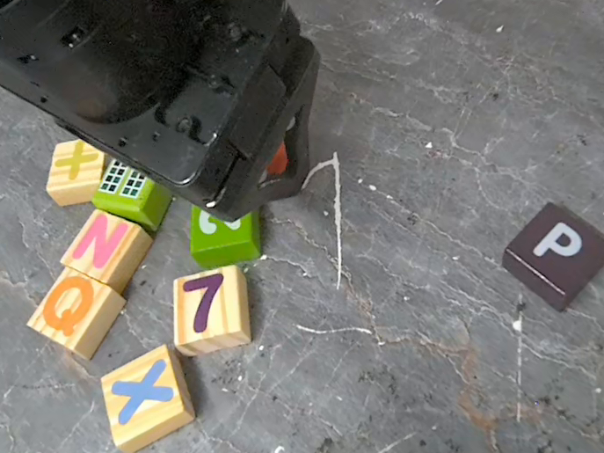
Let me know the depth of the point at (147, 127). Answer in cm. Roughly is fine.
19 cm.

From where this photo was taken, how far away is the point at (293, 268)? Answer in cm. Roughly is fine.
27 cm.

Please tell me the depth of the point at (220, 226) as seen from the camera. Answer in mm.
270 mm.

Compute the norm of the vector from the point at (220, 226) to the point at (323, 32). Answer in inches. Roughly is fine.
5 in.

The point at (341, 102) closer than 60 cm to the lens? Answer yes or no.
Yes.

